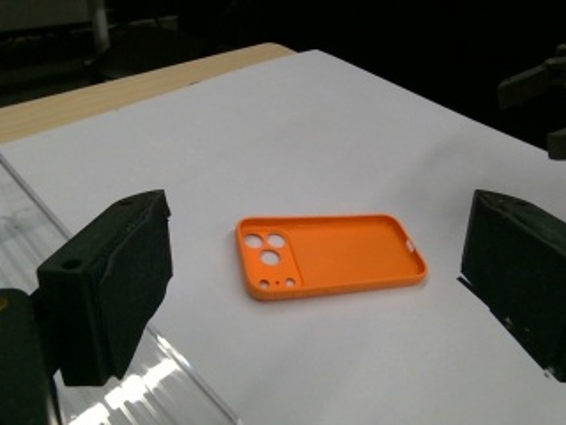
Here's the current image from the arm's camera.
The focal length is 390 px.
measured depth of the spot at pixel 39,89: 157.7 centimeters.
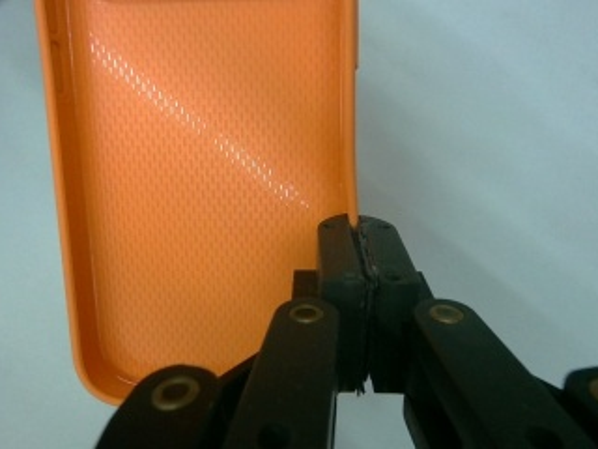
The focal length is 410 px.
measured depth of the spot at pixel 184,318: 9.9 centimeters.
